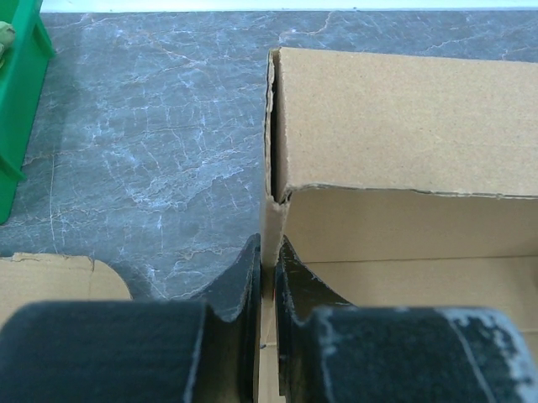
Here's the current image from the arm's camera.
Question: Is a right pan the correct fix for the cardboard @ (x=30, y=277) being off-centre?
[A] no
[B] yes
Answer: [A]

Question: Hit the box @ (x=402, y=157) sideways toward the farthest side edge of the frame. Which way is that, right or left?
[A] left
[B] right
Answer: [A]

